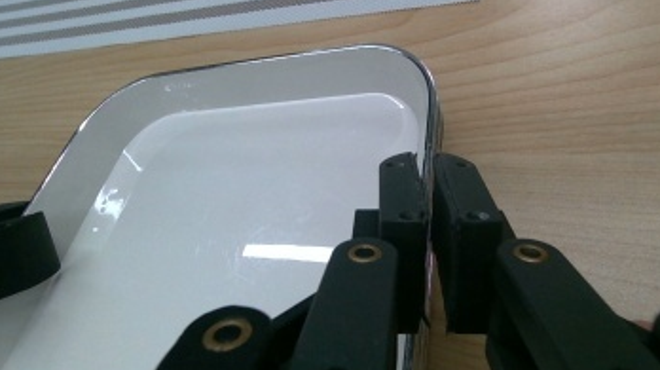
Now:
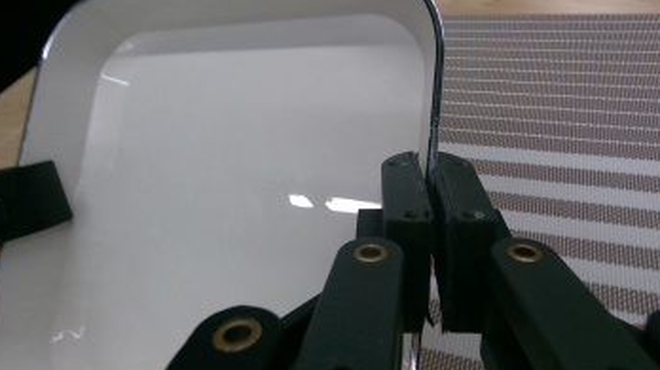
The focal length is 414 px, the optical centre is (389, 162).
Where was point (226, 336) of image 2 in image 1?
on the gripper
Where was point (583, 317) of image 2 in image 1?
on the gripper
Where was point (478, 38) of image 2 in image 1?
out of view
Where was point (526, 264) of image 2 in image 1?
on the gripper
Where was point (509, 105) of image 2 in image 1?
out of view
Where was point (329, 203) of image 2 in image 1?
out of view
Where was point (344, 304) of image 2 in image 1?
on the gripper
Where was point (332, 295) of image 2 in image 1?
on the gripper
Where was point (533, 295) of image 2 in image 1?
on the gripper
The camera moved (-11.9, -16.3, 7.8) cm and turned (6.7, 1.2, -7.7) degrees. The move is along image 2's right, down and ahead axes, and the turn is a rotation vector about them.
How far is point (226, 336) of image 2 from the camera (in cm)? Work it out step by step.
Match in image 1: it moves with the camera, so can't triangulate
Depth by eye ≈ 5.5 cm
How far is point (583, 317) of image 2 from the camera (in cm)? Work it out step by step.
Match in image 1: it moves with the camera, so can't triangulate
Depth by eye ≈ 5.4 cm
